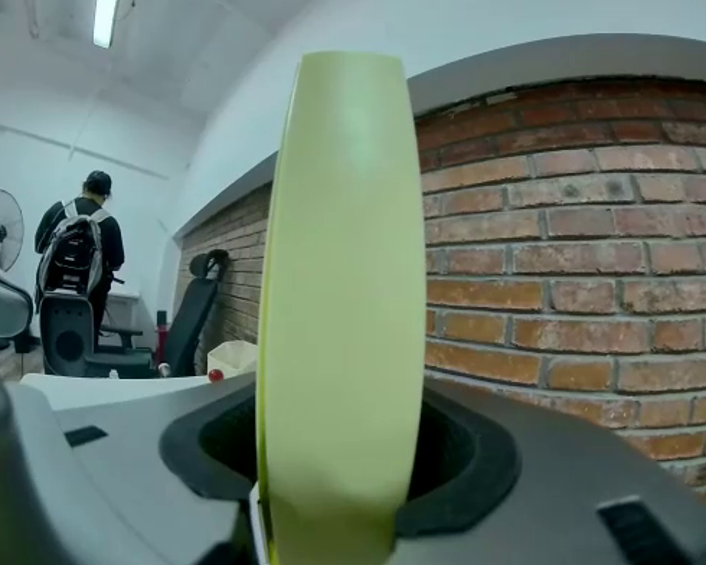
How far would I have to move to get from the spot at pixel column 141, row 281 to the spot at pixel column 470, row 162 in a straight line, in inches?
114.7 inches
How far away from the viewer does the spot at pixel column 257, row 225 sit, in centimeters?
88.1 centimeters
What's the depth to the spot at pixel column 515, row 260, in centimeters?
32.3 centimeters
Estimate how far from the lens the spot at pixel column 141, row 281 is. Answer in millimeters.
1788 millimeters
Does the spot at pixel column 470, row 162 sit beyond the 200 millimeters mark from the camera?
yes
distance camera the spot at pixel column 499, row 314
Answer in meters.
0.332 meters
